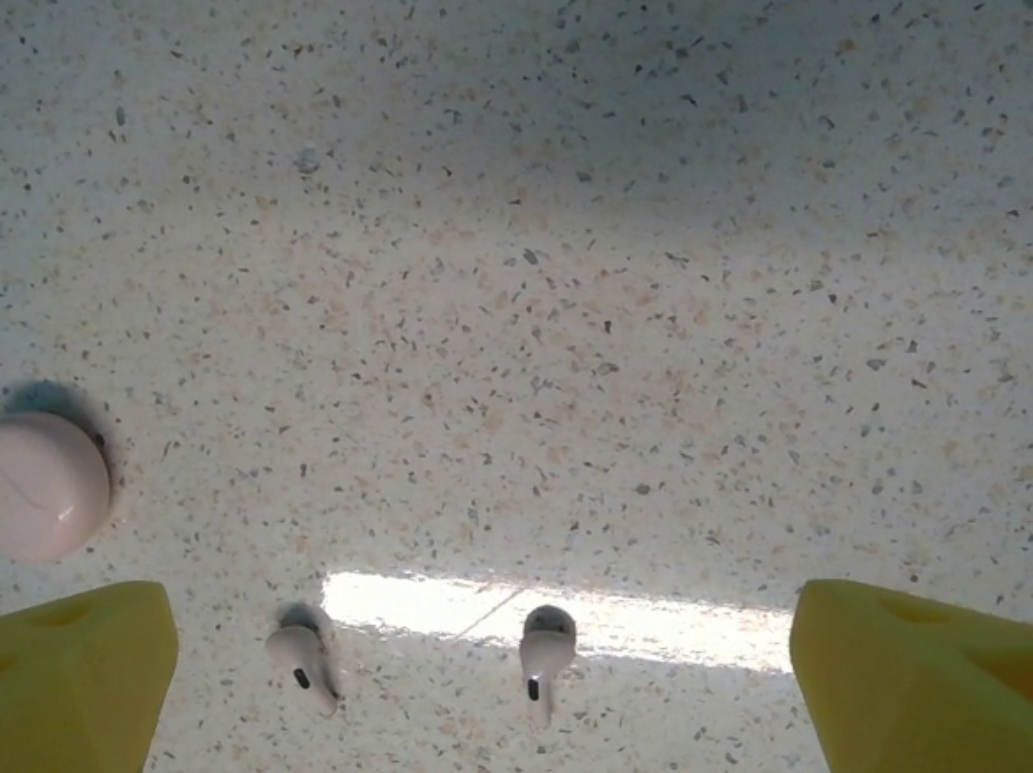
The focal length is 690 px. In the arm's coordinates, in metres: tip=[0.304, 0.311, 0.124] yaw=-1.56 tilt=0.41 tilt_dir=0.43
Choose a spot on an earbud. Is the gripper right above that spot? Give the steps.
Earbud: pixel (548, 652)
Going straight down, the gripper lands at: (547, 445)
Offset right in the picture ≈ 0.000 m
Offset up in the picture ≈ -0.062 m
Picture right, in the arm's axes = (cos(yaw), sin(yaw)) = (cos(-1.56), sin(-1.56)) = (0.011, -1.000)
Picture up, in the arm's axes = (-sin(yaw), cos(yaw)) = (1.000, 0.011)
Move = offset right × picture right + offset up × picture up = 0.000 × (0.011, -1.000) + (-0.062) × (1.000, 0.011) = (-0.062, -0.001) m
Target = tip + move = (0.304, 0.311) + (-0.062, -0.001) = (0.242, 0.310) m
Length of the move = √((-0.062)² + (-0.001)²) = 0.062 m
Lined up (within 0.02 m)? 0.062 ≥ 0.02, so no
